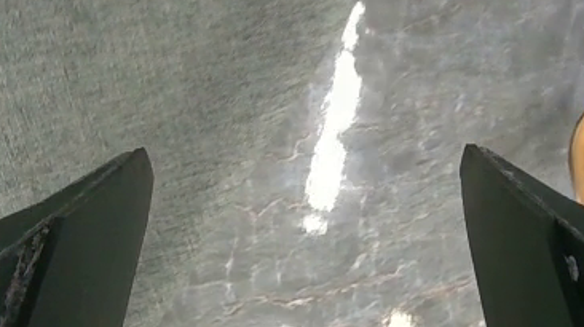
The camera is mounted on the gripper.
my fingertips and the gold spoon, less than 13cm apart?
no
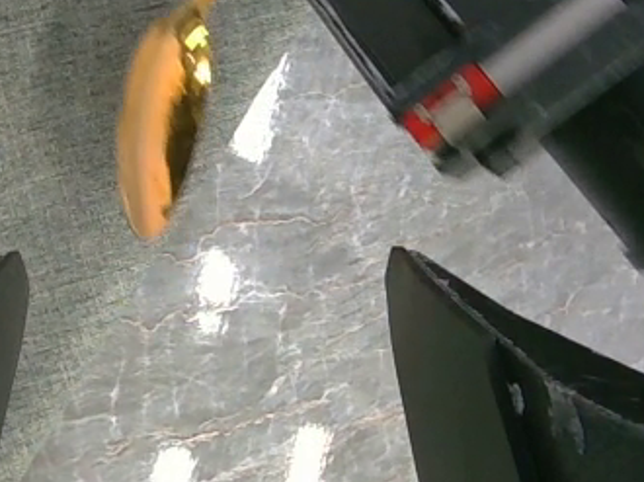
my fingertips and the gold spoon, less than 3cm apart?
no
